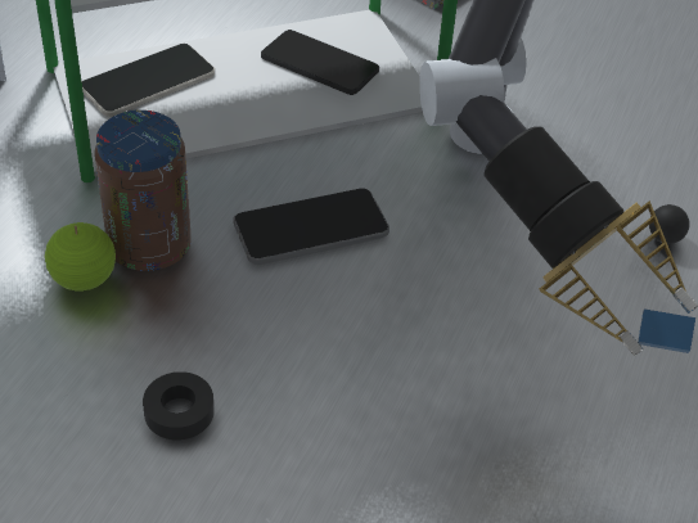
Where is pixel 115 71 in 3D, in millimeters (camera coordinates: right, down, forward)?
(-287, -233, 1462)

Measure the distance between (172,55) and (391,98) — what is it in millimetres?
279

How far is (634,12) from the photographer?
163.4cm

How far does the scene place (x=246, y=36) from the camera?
153.9cm

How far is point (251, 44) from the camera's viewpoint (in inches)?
60.15

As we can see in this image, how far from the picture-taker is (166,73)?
1463 mm

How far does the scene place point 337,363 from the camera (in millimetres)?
1173

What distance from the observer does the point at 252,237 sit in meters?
1.280

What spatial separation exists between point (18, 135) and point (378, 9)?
505mm

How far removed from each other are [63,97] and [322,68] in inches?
12.45

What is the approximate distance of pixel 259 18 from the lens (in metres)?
1.583

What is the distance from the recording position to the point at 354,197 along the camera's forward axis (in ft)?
4.369

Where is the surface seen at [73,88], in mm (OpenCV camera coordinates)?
(-287, -181, 1247)

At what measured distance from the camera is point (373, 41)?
5.065 feet

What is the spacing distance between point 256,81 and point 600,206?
0.613m

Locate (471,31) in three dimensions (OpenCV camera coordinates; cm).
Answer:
(10.6, -20.0, 104.1)

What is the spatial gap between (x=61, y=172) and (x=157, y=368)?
12.34 inches

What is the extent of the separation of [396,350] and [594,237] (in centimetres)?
26.8
